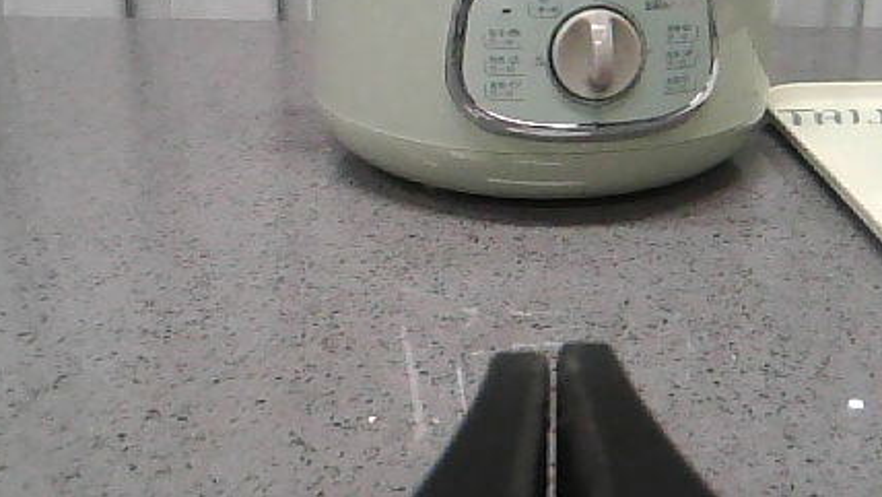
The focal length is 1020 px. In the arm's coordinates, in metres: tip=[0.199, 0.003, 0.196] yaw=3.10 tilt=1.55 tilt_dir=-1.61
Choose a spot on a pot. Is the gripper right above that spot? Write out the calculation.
Pot: at (530, 36)
Where the gripper would land: below the image
Offset right in the image ≈ -0.001 m
Offset up in the image ≈ 0.318 m
Image right, in the arm's axes = (cos(yaw), sin(yaw)) = (cos(3.10), sin(3.10)) = (-0.999, 0.042)
Image up, in the arm's axes = (-sin(yaw), cos(yaw)) = (-0.042, -0.999)
Move = offset right · image right + offset up · image up = -0.001 · (-0.999, 0.042) + 0.318 · (-0.042, -0.999) = (-0.012, -0.318) m
New position = tip + move = (0.199, 0.003) + (-0.012, -0.318) = (0.187, -0.315) m
Length of the move = √((-0.012)² + (-0.318)²) = 0.318 m
Lined up (within 0.02 m)? 0.318 ≥ 0.02, so no
